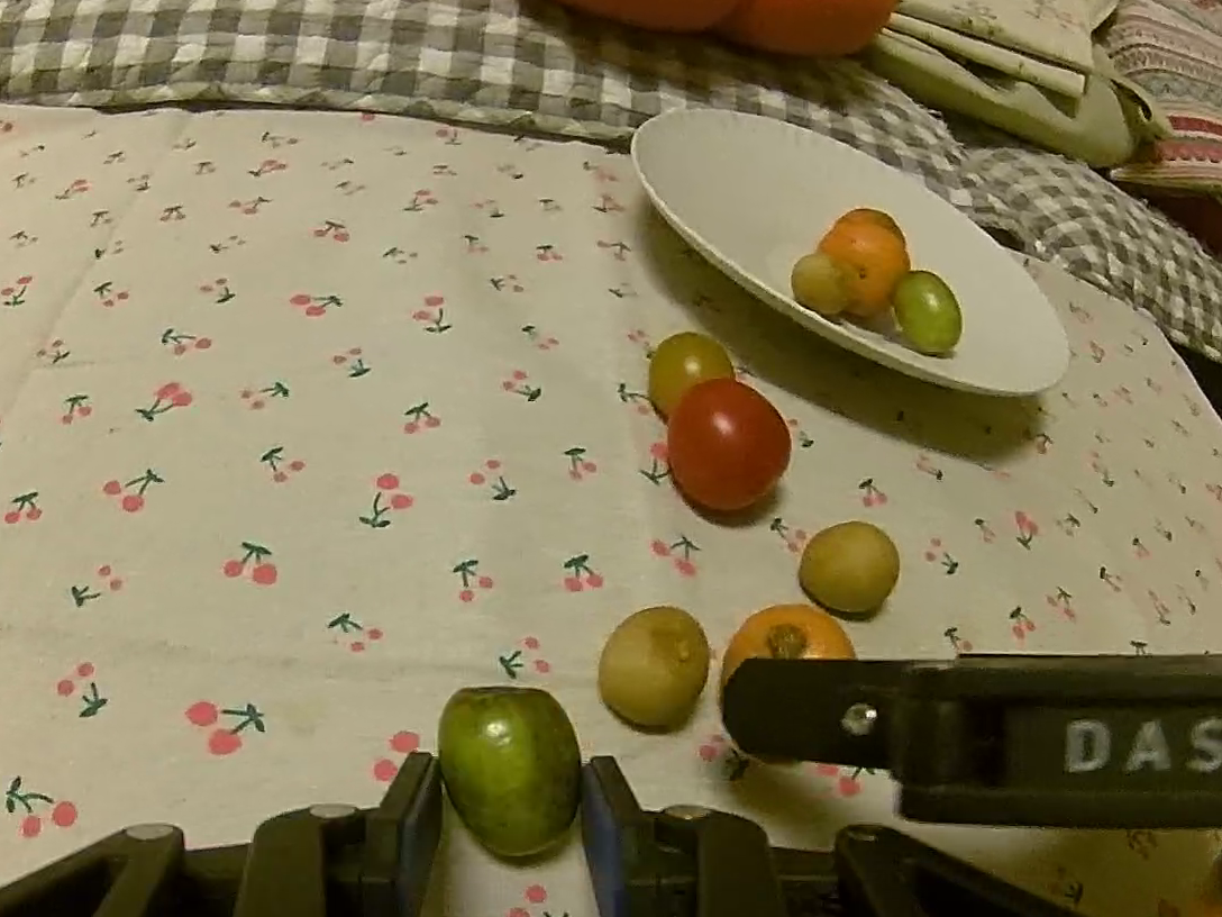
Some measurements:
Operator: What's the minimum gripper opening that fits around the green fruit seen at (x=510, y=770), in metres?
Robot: Around 0.025 metres across.
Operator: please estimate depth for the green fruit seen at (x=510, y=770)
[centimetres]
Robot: The camera is 14.5 centimetres from the green fruit seen at (x=510, y=770).
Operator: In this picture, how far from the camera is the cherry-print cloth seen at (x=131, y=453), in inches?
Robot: It's about 8.6 inches away.
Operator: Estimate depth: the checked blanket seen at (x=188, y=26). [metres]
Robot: Roughly 0.326 metres from the viewpoint.
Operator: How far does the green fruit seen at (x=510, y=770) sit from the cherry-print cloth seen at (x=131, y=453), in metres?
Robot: Close to 0.146 metres.
